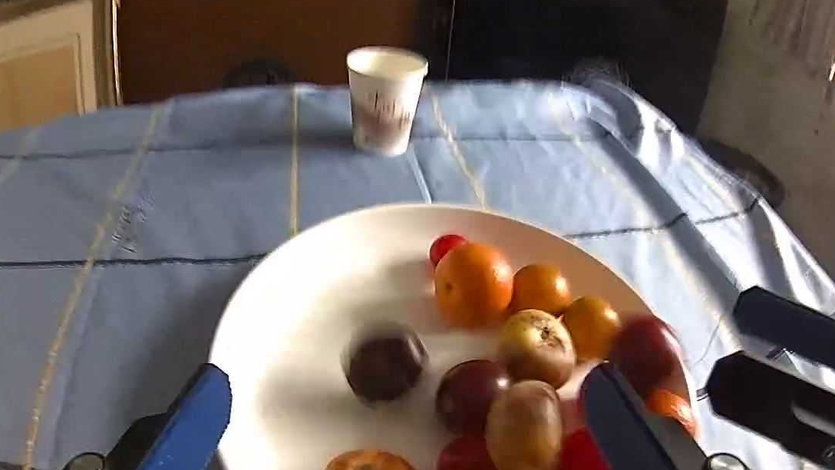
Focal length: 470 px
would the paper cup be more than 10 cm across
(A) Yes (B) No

B

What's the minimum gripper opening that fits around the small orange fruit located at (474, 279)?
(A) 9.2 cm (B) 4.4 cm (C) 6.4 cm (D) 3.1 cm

B

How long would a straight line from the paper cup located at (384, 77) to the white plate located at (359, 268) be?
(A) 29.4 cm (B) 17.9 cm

B

